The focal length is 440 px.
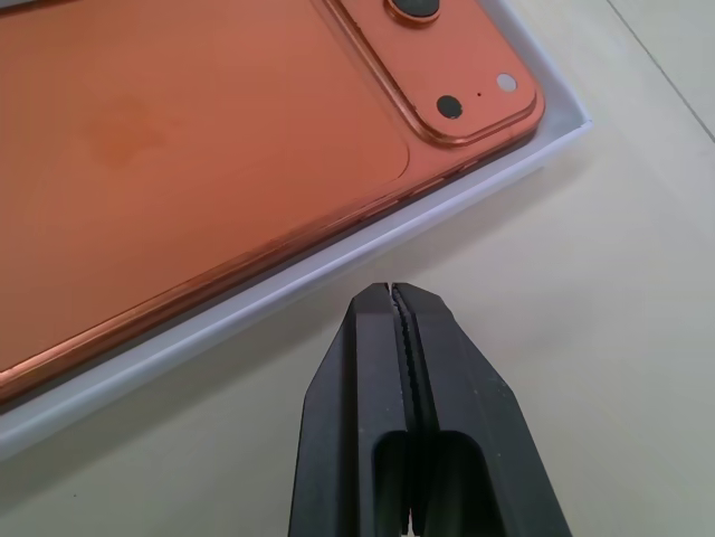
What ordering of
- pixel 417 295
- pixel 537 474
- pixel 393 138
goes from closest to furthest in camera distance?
1. pixel 537 474
2. pixel 417 295
3. pixel 393 138

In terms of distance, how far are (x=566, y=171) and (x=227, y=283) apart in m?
0.12

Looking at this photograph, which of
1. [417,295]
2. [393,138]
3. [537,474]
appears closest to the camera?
[537,474]

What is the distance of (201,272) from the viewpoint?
9.1 cm

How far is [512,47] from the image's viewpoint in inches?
5.15

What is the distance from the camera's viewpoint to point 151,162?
98 mm

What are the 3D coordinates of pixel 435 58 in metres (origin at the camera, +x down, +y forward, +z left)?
(-0.059, 0.123, -0.023)

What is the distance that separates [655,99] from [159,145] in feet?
0.60

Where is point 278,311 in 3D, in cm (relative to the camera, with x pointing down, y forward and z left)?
(1.1, 10.7, 1.8)

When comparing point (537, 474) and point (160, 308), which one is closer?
point (537, 474)

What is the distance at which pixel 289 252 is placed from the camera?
0.324 ft

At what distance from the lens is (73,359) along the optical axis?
8.4 centimetres

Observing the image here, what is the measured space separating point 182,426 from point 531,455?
7.2 centimetres

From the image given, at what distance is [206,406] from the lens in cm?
9.7

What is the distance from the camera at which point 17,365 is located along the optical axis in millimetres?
80

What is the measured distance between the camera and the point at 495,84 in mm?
125

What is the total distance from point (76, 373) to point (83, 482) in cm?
2.3

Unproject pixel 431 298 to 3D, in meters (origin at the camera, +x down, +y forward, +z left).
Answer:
(0.006, 0.084, -0.015)

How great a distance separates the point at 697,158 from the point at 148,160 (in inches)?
7.48

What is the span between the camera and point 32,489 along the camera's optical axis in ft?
0.28
